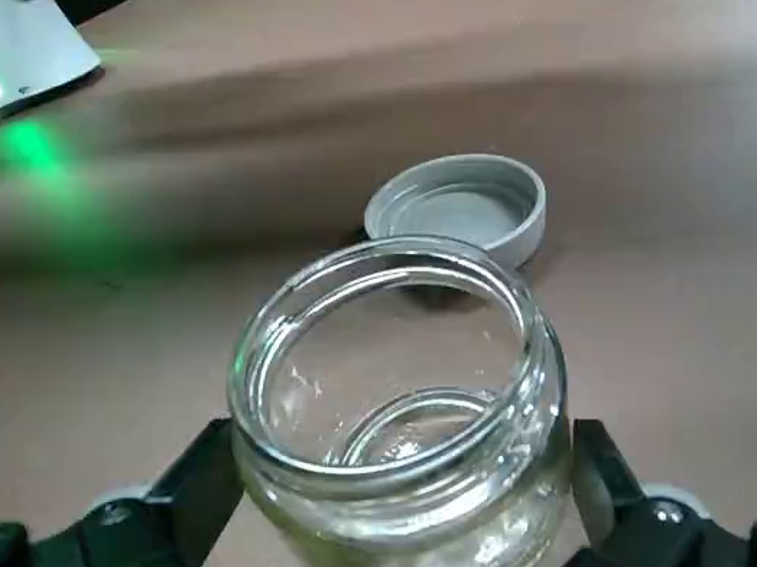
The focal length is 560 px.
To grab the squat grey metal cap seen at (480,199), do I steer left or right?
Compared with the jaws, the squat grey metal cap seen at (480,199) is off to the right.
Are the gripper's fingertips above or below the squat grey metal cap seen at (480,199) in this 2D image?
In the 2D image, the gripper's fingertips are below the squat grey metal cap seen at (480,199).
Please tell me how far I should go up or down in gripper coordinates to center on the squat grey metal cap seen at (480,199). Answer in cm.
The up/down move of the end effector in its own frame that lines it up with the squat grey metal cap seen at (480,199) is 5.4 centimeters up.
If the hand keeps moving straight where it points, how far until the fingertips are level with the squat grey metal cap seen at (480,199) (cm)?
The squat grey metal cap seen at (480,199) lies ahead of the gripper tips, along the gripper axis, by 13.2 centimeters.
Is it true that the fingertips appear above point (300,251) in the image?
No.
